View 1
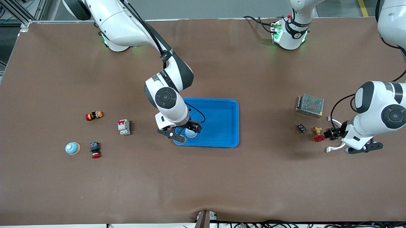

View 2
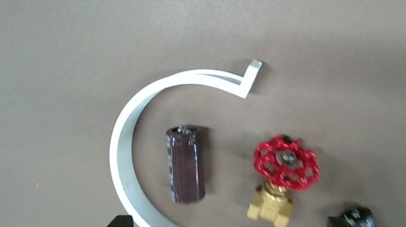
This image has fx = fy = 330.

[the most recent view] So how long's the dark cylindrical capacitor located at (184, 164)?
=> 2.6 inches
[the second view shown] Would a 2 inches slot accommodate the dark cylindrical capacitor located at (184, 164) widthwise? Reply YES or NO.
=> YES
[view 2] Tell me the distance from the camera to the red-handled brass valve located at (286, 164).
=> 9.6 inches
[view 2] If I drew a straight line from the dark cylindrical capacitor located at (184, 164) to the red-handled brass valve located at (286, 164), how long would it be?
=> 3.3 inches
